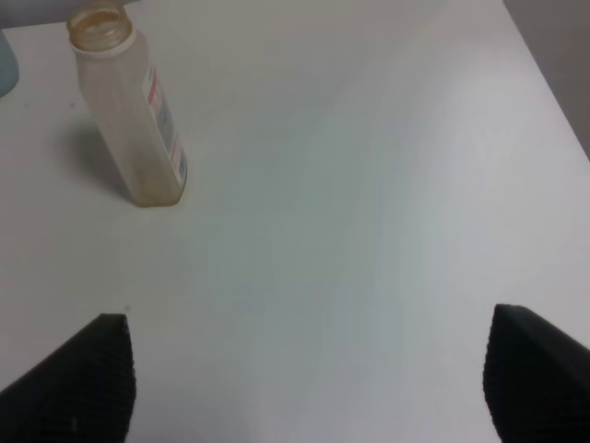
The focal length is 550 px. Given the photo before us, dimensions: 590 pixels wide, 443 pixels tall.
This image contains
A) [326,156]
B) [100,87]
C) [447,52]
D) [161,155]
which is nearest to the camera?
[100,87]

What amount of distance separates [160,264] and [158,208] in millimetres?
51

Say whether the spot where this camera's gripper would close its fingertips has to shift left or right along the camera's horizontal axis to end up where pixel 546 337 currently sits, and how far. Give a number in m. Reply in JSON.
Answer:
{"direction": "right", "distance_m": 0.041}

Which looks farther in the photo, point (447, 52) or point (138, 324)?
point (447, 52)

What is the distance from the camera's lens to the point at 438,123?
45.1 cm

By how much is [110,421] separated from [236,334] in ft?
0.801

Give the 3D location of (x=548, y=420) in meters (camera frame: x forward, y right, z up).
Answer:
(0.098, 0.045, -0.034)

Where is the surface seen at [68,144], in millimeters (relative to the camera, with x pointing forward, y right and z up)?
(459, -184, 66)

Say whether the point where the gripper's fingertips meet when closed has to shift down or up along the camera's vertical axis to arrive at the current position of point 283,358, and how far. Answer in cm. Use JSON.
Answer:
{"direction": "down", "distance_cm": 5.0}

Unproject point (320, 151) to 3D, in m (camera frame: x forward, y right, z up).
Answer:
(0.438, 0.022, 0.058)

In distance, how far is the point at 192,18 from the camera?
1.834ft

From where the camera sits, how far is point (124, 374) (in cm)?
11.3

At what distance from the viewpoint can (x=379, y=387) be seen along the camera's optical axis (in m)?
0.322

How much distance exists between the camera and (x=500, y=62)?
1.615 ft

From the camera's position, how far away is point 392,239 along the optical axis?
0.384 metres

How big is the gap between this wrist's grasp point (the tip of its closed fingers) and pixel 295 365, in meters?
0.219

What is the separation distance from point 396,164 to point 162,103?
0.179m

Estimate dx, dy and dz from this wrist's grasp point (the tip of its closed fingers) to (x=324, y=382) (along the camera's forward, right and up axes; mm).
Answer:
(206, 14, -61)

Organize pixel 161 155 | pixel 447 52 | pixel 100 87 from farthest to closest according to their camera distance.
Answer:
pixel 447 52, pixel 161 155, pixel 100 87

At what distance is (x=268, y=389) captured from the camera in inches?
12.79

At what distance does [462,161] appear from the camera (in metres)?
0.424

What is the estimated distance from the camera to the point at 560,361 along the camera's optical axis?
3.71 inches

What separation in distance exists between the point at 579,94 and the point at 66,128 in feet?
1.512

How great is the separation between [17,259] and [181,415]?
0.170 meters

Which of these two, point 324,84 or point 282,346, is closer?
point 282,346

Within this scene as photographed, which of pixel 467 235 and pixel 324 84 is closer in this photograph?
pixel 467 235

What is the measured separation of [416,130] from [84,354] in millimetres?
389
